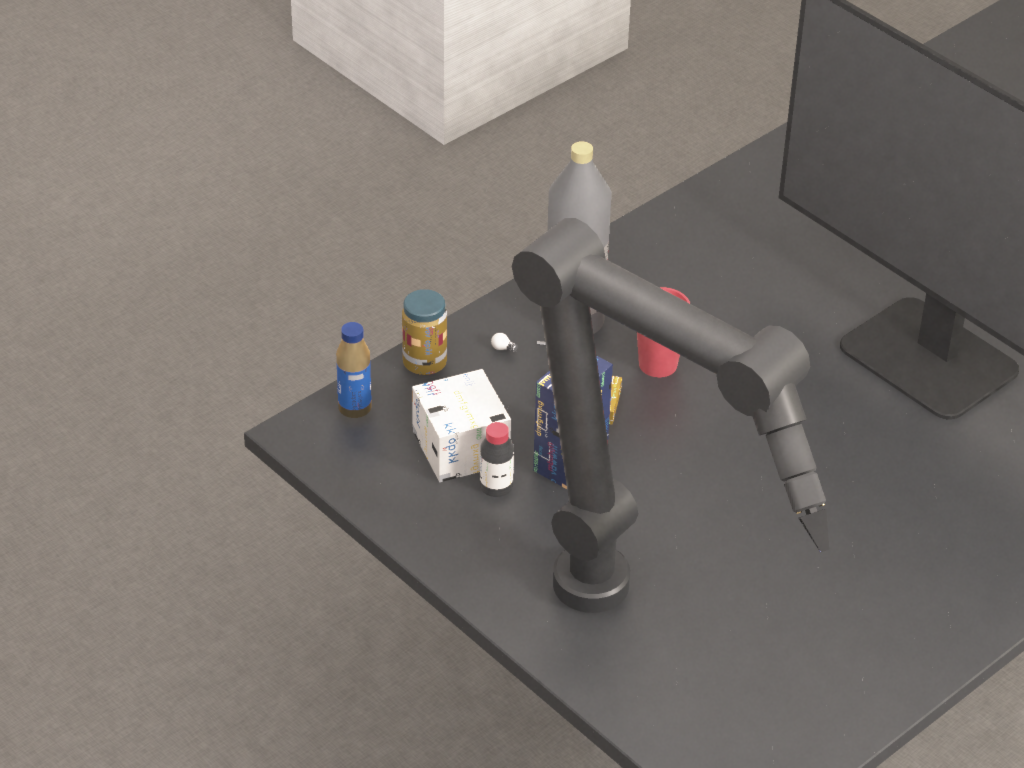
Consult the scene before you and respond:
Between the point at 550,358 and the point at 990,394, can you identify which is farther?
the point at 990,394

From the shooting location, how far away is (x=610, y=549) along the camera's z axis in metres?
3.119

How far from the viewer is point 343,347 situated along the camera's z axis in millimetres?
3350

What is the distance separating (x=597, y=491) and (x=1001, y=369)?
30.15 inches

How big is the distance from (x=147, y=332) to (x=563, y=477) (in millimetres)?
1481

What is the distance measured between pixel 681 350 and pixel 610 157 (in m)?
2.178

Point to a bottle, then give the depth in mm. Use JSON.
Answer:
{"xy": [496, 461], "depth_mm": 3267}

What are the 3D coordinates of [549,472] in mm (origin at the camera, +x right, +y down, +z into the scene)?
(51, 120, 3329)

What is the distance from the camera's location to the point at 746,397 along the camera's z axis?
2847 millimetres

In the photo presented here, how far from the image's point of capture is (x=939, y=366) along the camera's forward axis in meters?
3.509

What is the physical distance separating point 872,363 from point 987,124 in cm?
44.0

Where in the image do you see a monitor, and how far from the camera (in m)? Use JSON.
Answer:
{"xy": [913, 198], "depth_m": 3.396}

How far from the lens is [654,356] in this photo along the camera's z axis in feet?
11.367

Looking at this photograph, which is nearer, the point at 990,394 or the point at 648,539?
the point at 648,539

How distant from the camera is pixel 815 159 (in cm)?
351.6

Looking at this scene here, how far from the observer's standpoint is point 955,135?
3.276 meters

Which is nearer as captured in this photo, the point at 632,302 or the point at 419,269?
the point at 632,302

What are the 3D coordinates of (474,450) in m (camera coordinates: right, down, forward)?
(-0.051, 0.090, 3.315)

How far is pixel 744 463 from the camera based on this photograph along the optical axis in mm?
3369
